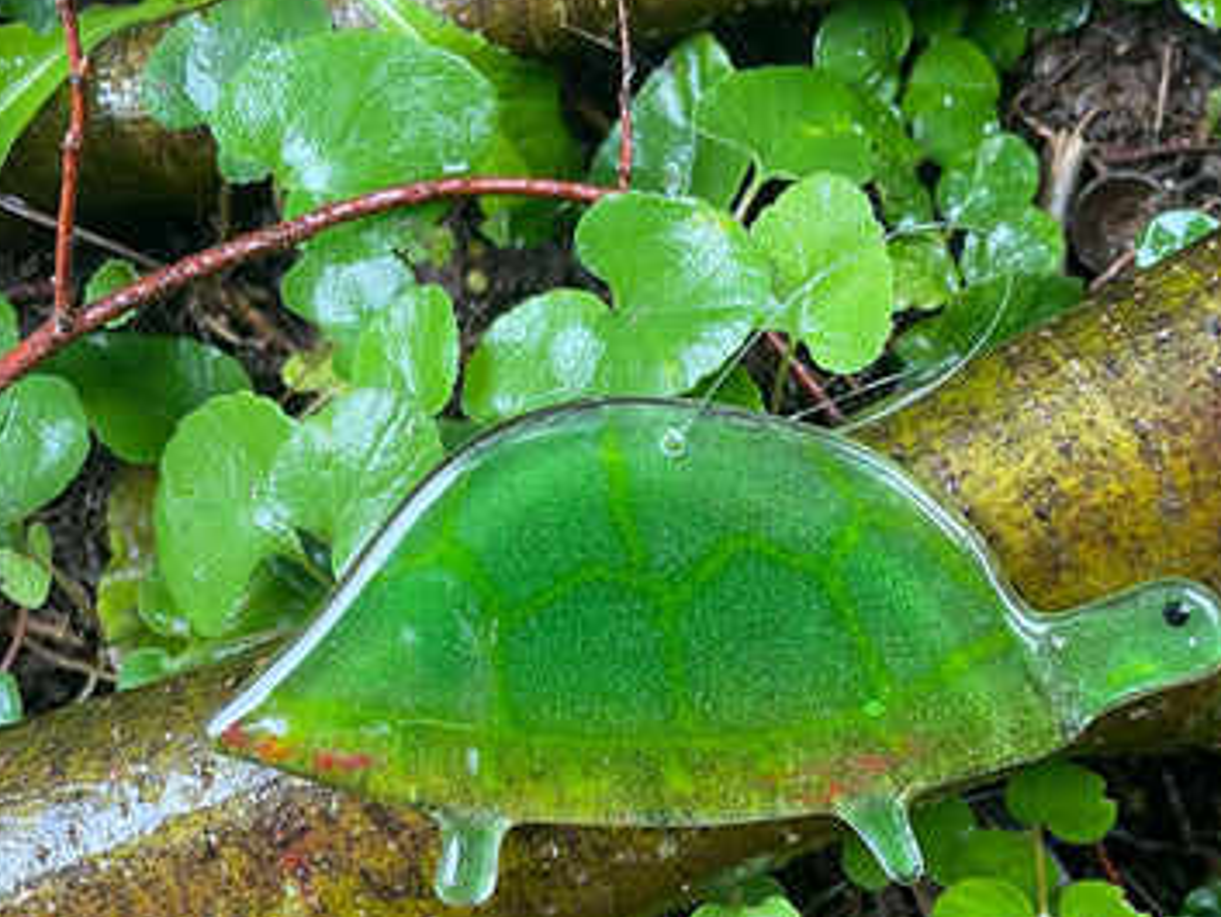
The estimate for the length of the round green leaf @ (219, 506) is 35 millimeters.
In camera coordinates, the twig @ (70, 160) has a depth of 371 millimeters.
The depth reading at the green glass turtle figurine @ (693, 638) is 320 millimeters.
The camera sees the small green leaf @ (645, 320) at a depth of 364 millimeters.
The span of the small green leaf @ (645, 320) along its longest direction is 47 millimeters.
